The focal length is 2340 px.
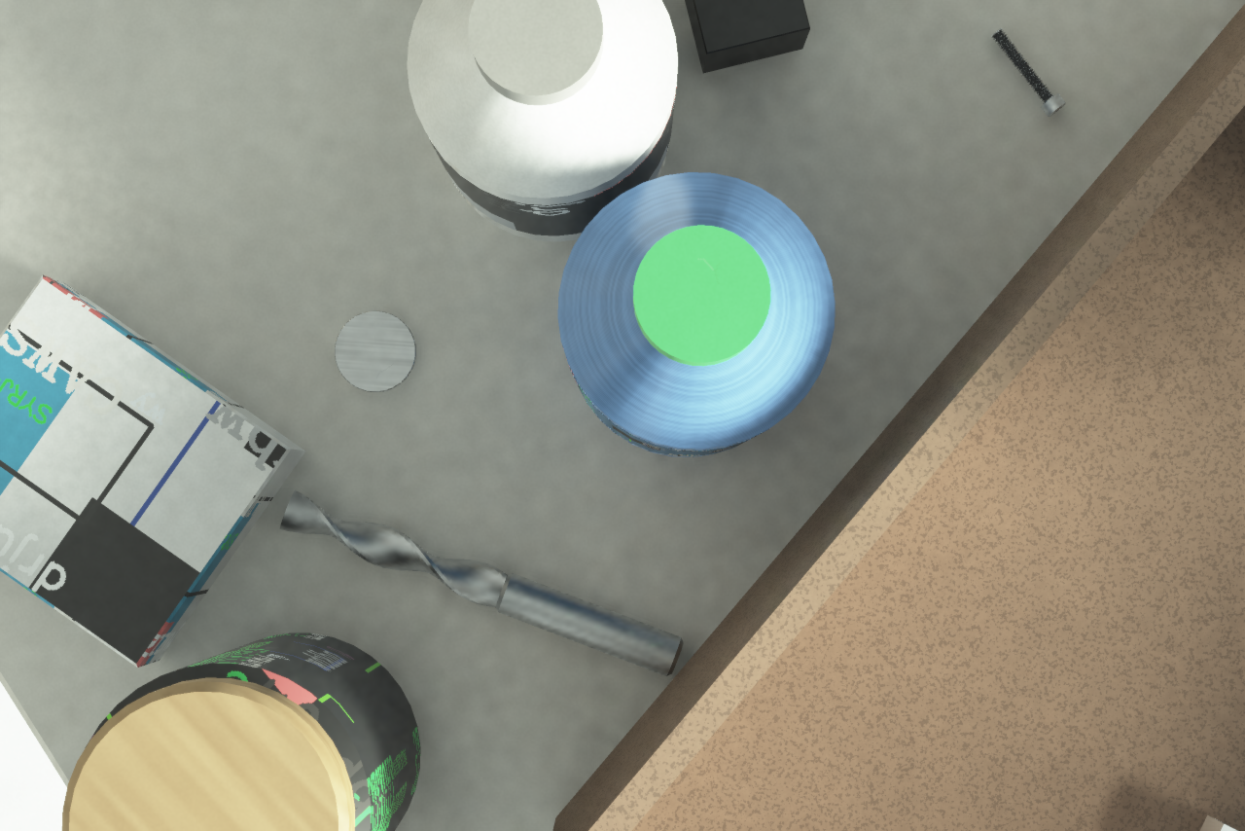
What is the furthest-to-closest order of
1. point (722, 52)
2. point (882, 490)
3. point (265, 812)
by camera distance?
1. point (722, 52)
2. point (882, 490)
3. point (265, 812)

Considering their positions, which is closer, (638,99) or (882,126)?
(638,99)

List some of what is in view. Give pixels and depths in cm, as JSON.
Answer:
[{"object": "bolt", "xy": [1029, 75], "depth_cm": 64.9}]

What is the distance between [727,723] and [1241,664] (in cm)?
14.3

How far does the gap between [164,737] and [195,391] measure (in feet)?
0.475

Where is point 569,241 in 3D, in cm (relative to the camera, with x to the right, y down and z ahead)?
(-1.5, -4.8, 65.2)

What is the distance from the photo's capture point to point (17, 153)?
653 millimetres

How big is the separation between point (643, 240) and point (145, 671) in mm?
210

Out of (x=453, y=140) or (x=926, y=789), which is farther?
(x=926, y=789)

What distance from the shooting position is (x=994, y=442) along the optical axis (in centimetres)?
64.7

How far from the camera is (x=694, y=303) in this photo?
509mm

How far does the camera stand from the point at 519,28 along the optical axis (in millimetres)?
519

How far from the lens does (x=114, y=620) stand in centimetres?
61.9

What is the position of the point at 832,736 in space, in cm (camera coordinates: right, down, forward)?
(5.8, 8.8, 64.4)

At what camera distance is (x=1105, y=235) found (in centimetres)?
53.1

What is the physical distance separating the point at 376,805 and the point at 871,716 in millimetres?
169

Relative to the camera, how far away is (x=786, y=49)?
647 mm

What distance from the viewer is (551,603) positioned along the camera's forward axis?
0.637 metres
